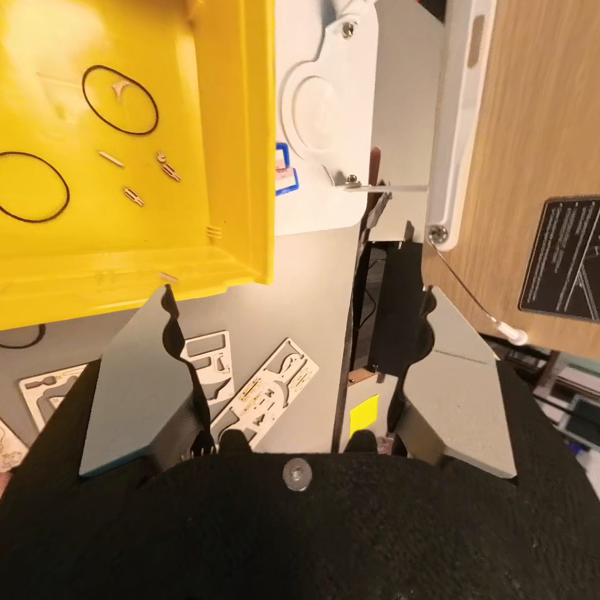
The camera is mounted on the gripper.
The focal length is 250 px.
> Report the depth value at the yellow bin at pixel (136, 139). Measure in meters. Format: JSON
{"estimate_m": 0.190}
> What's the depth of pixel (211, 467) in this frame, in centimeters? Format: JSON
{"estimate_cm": 5.1}
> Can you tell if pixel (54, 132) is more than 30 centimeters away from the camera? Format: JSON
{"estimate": false}
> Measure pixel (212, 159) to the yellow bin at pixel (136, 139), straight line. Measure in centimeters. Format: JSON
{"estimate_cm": 5.5}
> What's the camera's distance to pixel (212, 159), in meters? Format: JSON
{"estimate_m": 0.207}
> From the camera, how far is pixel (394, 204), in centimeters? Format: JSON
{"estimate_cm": 37.2}
